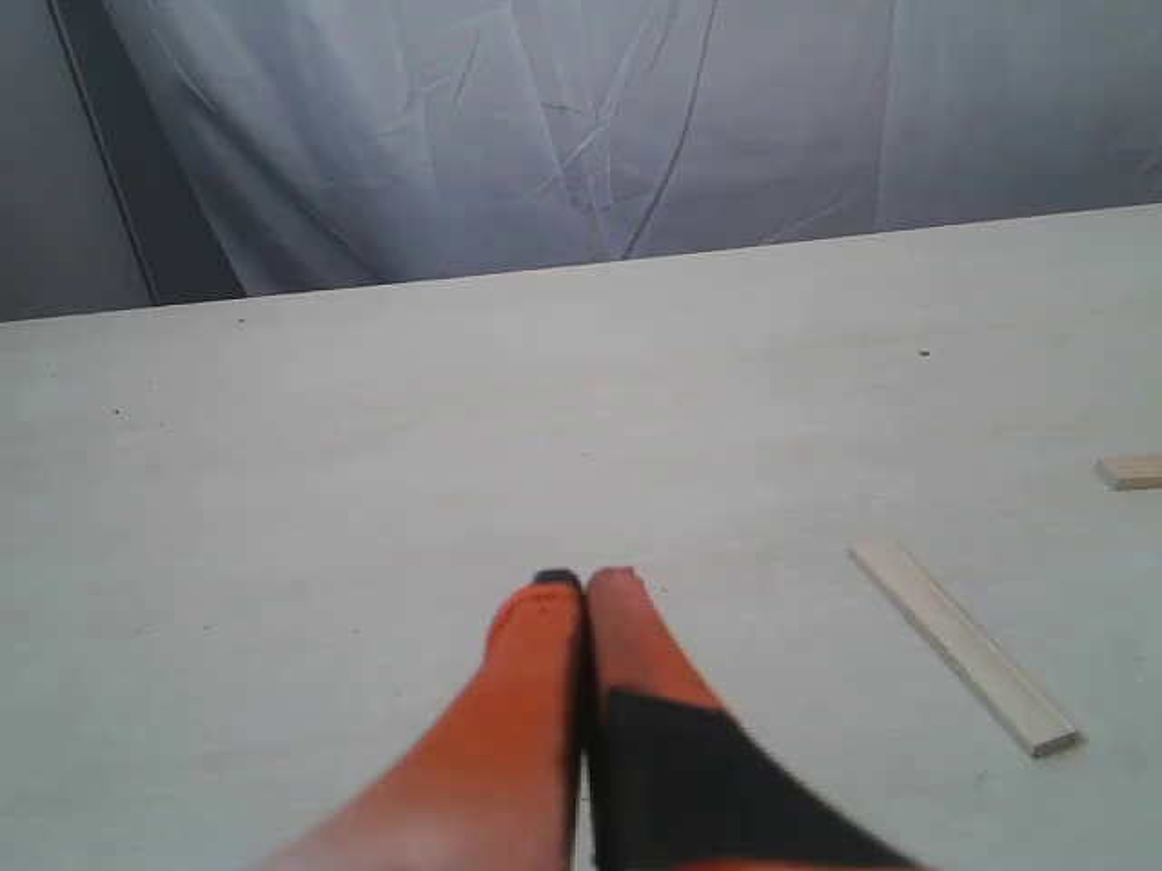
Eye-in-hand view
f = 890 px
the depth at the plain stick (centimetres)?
34.4 centimetres from the camera.
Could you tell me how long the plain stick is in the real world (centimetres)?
Probably 11.2 centimetres.
